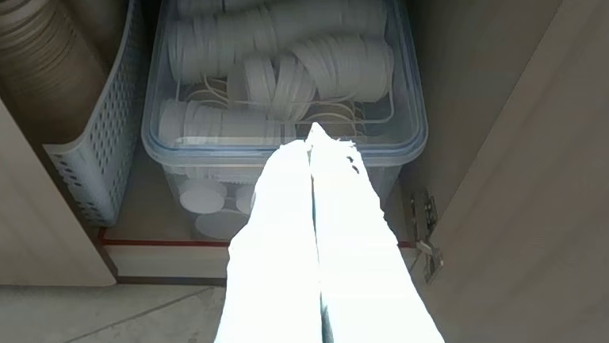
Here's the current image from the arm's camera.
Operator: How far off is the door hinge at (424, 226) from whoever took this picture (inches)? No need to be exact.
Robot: The camera is 25 inches from the door hinge at (424, 226).
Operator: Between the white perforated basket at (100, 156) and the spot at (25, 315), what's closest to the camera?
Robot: It looks like the white perforated basket at (100, 156) is nearer.
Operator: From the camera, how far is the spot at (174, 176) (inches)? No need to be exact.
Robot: Around 24 inches.
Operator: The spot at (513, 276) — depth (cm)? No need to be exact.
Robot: 43 centimetres from the camera.
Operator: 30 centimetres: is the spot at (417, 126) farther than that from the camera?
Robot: Yes
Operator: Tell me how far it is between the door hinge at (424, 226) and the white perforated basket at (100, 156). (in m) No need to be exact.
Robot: Around 0.41 metres, point to point.
